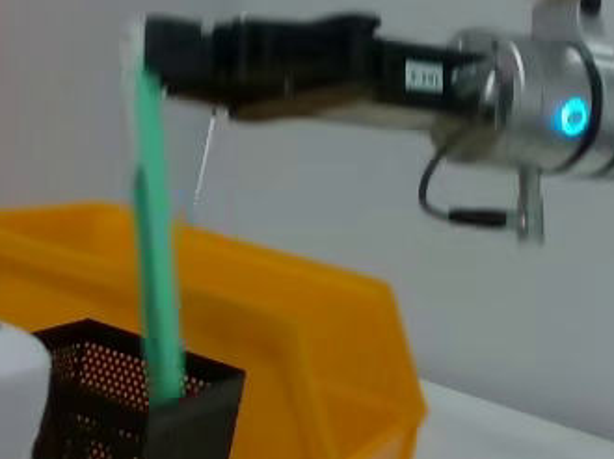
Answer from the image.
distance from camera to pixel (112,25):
77.5 centimeters
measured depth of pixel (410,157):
92.1 centimeters
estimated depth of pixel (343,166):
93.8 centimeters
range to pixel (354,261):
94.2 centimeters
